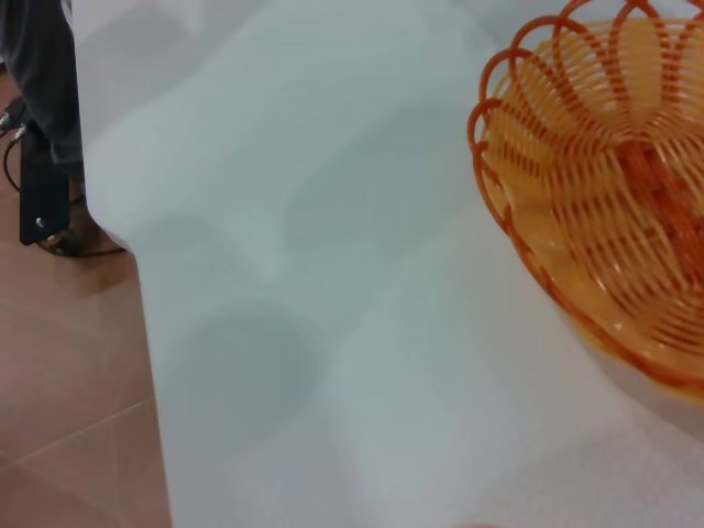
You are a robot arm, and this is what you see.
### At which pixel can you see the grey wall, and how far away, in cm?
can't see any grey wall

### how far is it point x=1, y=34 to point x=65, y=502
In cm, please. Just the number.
83.5

